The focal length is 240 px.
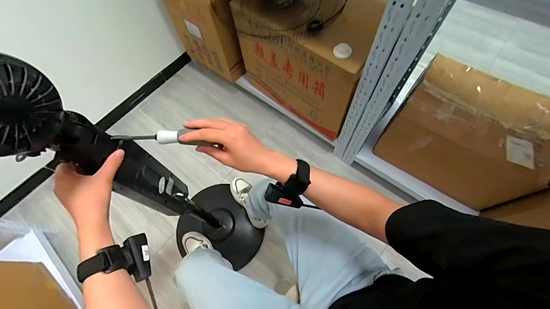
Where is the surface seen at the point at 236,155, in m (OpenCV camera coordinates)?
(-0.062, 0.002, 0.391)

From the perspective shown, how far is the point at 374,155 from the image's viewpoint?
1.14 metres

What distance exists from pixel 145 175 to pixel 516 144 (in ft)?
3.62

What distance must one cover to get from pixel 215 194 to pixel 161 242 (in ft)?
1.34

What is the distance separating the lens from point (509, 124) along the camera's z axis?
2.731ft

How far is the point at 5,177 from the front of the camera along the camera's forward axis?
4.815 ft

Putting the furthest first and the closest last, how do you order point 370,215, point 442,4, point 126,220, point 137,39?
point 137,39, point 126,220, point 442,4, point 370,215

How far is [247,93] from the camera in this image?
156.5 centimetres

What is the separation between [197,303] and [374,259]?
1.379 feet

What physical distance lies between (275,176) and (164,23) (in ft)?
5.12

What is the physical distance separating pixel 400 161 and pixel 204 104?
1219 millimetres

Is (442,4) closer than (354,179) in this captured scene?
Yes

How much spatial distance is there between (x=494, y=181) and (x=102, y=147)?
3.787ft

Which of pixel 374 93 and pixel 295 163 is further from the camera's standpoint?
pixel 374 93

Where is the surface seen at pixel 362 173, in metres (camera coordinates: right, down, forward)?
(0.454, 0.097, 1.242)

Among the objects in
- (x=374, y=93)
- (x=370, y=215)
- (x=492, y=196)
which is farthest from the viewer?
(x=492, y=196)

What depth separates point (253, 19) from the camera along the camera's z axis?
100.3cm

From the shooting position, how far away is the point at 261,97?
1474 millimetres

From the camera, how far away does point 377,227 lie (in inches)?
15.94

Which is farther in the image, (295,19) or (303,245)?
(295,19)

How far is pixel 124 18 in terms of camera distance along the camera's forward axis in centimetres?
150.0

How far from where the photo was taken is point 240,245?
1146 millimetres

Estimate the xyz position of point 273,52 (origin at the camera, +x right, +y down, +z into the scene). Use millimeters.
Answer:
(-6, -454, 1065)
